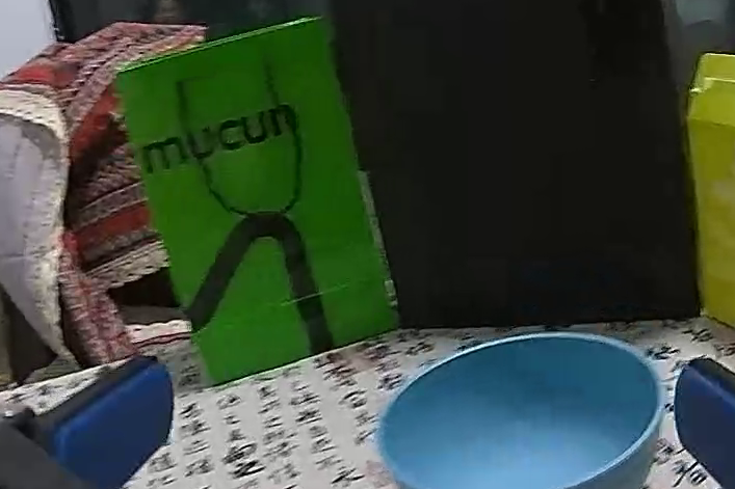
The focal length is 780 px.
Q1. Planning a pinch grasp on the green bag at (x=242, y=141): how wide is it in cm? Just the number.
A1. 17.0

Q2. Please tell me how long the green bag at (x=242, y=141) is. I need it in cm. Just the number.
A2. 27.3

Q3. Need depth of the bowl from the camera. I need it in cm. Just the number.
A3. 44.0

